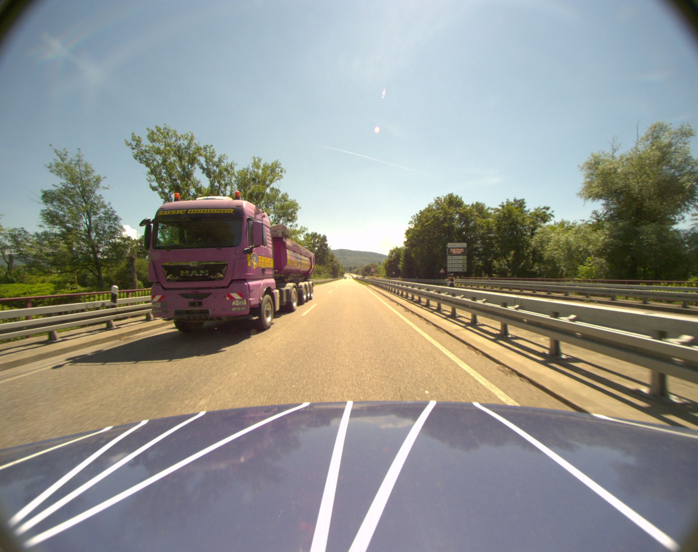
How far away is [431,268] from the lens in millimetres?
46888

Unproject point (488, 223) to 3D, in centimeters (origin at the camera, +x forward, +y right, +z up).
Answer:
(3778, 2131, 852)

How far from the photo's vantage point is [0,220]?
30.2 ft

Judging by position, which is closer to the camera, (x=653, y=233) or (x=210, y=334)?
(x=210, y=334)

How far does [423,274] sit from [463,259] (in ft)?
38.9

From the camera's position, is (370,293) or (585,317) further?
(370,293)

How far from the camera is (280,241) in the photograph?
950cm

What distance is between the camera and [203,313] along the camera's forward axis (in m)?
5.88

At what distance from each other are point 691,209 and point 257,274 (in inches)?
1346

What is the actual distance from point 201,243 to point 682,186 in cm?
3462

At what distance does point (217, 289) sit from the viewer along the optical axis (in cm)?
585

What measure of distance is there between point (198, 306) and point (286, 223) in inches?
2739

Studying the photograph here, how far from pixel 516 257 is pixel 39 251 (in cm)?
6895

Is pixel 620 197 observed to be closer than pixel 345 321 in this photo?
No

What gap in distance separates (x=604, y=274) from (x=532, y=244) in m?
9.38

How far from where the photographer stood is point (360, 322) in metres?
8.37

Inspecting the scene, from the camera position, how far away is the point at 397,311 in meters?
11.1

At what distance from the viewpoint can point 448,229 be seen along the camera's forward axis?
3872 centimetres

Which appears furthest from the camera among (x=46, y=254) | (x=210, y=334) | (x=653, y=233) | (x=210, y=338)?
(x=46, y=254)

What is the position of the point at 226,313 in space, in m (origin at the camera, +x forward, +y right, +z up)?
(5.88, -2.98, -0.83)

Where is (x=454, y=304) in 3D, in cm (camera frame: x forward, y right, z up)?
(733, 310, -77)

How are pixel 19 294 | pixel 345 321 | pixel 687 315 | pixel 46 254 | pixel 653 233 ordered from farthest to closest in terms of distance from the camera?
1. pixel 19 294
2. pixel 46 254
3. pixel 653 233
4. pixel 687 315
5. pixel 345 321

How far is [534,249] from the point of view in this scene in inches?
1246
